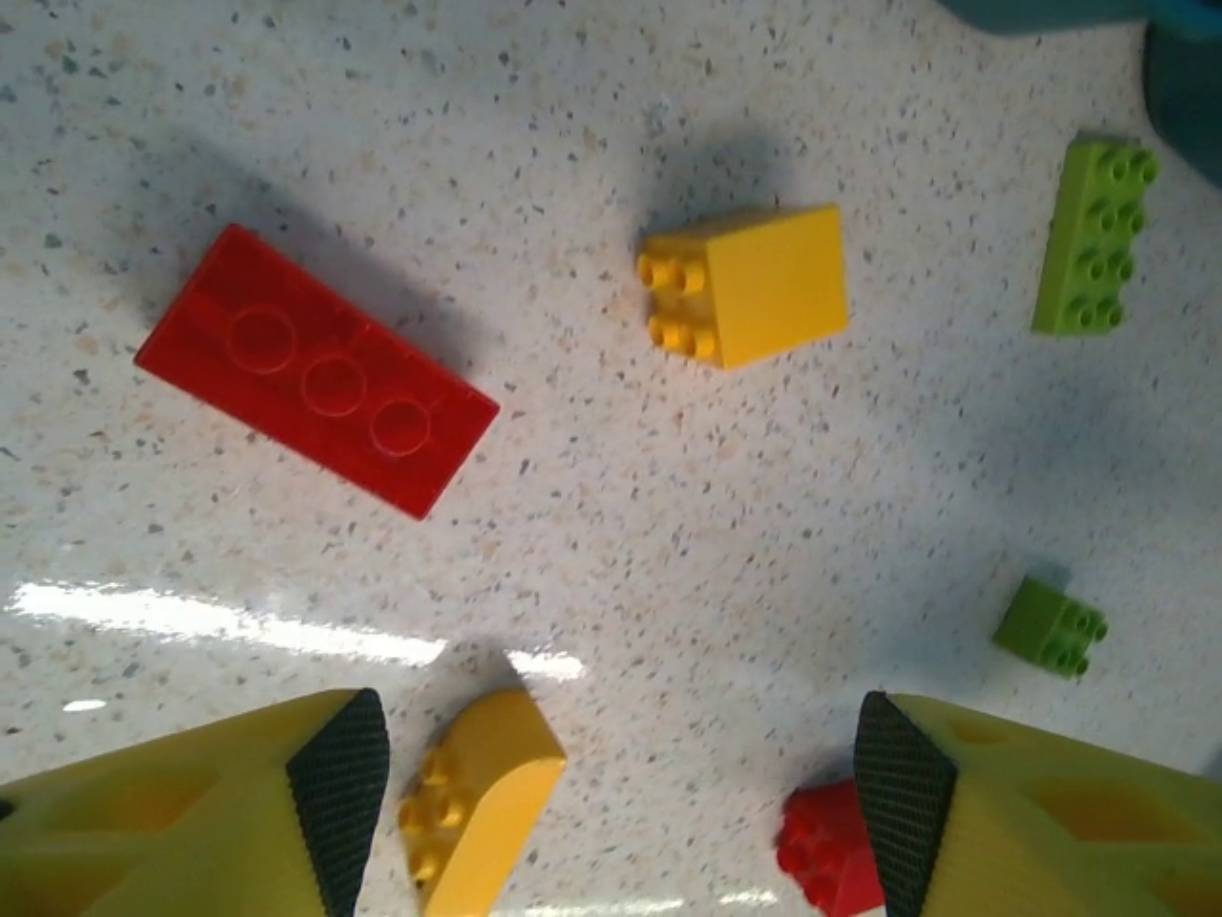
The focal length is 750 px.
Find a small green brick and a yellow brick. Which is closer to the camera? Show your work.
Small green brick: pixel (1104, 176), depth ≈ 24.2 cm
Yellow brick: pixel (745, 285), depth ≈ 17.4 cm
Compare the depths: 17.4 < 24.2
Closer to the camera: yellow brick
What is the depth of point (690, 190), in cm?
19.5
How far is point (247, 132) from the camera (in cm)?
15.0
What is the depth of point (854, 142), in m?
0.212
